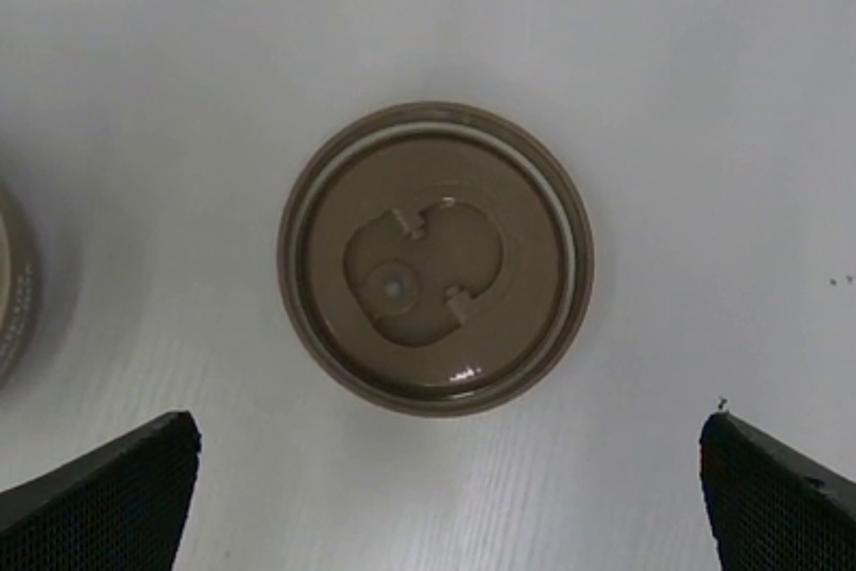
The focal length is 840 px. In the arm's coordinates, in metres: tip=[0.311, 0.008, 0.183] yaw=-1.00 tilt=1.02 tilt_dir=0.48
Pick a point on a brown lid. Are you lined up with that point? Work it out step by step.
Brown lid: at (436, 256)
Where the gripper would land if lowered straight down: (380, 430)
Gap right in the picture ≈ 0.018 m
Gap up in the picture ≈ 0.065 m
Picture right, in the arm's axes = (cos(yaw), sin(yaw)) = (cos(-1.00), sin(-1.00)) = (0.540, -0.841)
Picture up, in the arm's axes = (-sin(yaw), cos(yaw)) = (0.841, 0.540)
Move = gap right * picture right + gap up * picture up = 0.018 * (0.540, -0.841) + 0.065 * (0.841, 0.540) = (0.064, 0.020) m
Target = tip + move = (0.311, 0.008) + (0.064, 0.020) = (0.375, 0.028) m
Length of the move = sqrt(0.064^2 + 0.020^2) = 0.067 m
Lined up (within 0.02 m)? 0.067 >= 0.02, so no
